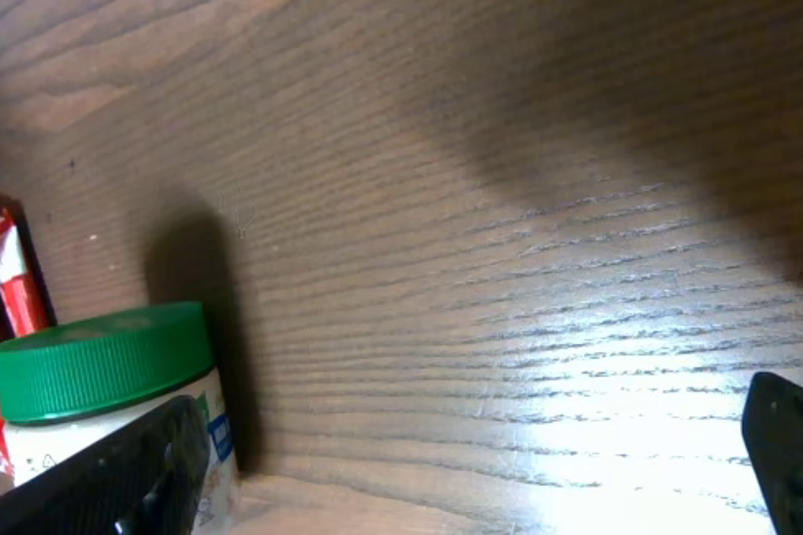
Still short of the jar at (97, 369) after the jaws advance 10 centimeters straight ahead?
no

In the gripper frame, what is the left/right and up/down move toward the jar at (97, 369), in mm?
left 115 millimeters; down 37 millimeters

